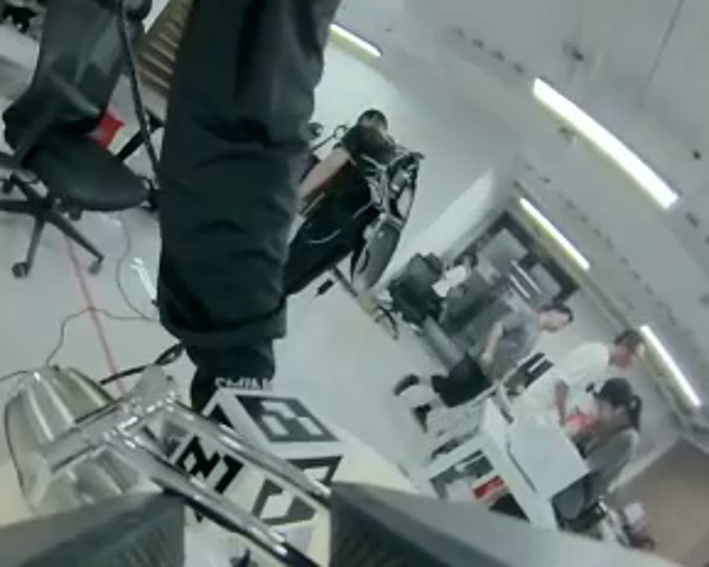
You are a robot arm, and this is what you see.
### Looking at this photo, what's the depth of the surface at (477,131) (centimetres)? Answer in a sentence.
The surface at (477,131) appears at a camera distance of 418.1 centimetres.

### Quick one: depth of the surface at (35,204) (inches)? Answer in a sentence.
Measured from the camera, the surface at (35,204) is 44.7 inches away.

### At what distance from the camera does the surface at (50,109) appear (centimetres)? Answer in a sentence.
Measured from the camera, the surface at (50,109) is 81.7 centimetres away.

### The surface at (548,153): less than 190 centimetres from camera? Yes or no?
no

